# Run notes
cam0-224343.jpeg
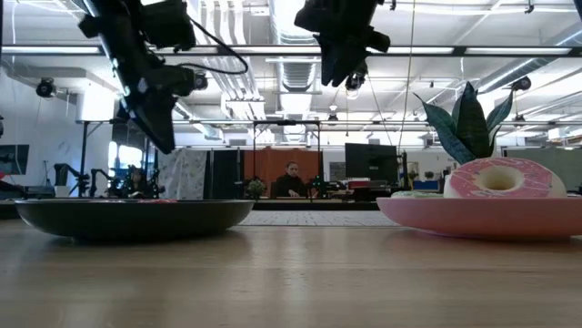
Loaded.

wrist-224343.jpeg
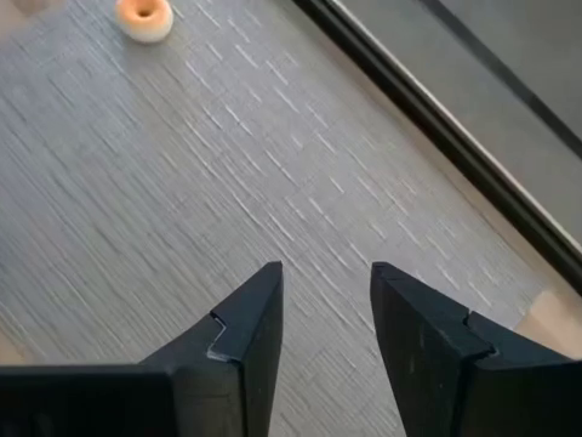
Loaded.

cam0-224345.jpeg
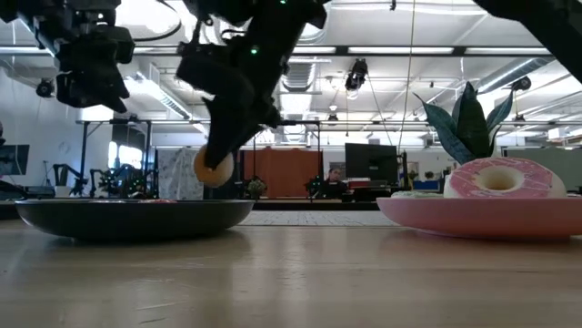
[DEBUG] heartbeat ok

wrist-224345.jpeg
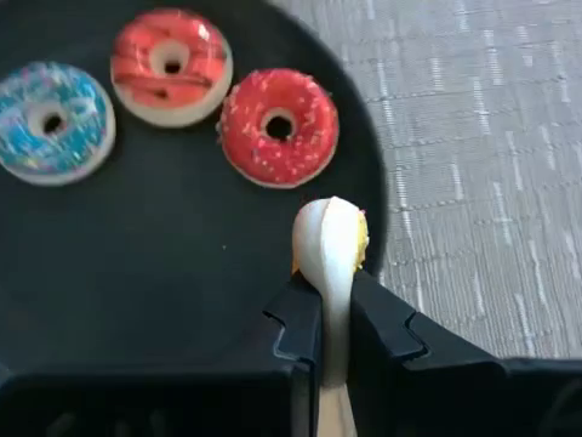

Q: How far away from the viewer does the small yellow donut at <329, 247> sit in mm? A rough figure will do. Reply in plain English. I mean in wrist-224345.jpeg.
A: The small yellow donut at <329, 247> appears at a camera distance of 93 mm.
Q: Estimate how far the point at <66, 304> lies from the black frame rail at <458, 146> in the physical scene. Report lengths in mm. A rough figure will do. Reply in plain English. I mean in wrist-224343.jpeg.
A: Between the black frame rail at <458, 146> and the point at <66, 304>, the distance is 358 mm.
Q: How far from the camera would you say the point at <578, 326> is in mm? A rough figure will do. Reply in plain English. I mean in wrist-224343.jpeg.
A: Relative to the camera, the point at <578, 326> sits at a depth of 378 mm.
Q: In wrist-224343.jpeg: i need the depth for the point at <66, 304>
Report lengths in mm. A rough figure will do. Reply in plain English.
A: From the lens, the point at <66, 304> is about 294 mm away.
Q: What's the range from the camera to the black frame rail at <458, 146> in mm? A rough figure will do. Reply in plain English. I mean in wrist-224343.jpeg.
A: Along the camera's viewing axis, the black frame rail at <458, 146> is 372 mm out.
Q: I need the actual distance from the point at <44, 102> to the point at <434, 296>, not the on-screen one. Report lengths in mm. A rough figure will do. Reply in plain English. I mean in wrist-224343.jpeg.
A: The actual distance between the point at <44, 102> and the point at <434, 296> is close to 353 mm.
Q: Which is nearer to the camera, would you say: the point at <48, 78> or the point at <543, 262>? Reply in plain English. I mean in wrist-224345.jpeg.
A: Of the point at <48, 78> and the point at <543, 262>, the one in front from the camera's view is the point at <48, 78>.
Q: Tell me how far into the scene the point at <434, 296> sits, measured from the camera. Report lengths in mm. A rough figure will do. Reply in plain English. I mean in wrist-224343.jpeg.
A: Along the camera's viewing axis, the point at <434, 296> is 82 mm out.
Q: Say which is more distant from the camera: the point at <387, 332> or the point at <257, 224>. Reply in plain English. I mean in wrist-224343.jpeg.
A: Between the point at <387, 332> and the point at <257, 224>, the greater distance from the camera belongs to the point at <257, 224>.
